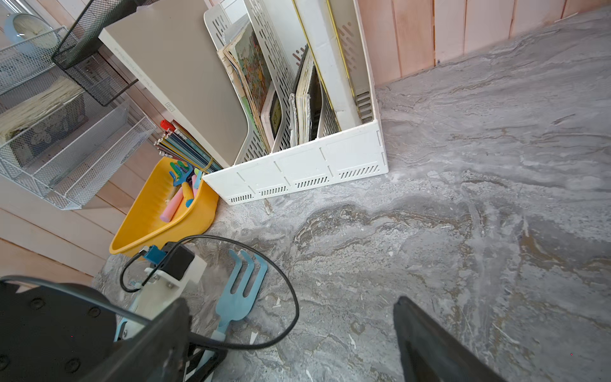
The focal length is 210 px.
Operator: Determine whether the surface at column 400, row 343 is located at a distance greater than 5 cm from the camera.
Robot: yes
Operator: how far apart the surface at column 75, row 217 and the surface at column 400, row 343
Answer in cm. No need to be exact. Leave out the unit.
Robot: 91
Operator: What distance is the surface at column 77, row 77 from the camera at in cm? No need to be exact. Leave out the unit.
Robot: 57
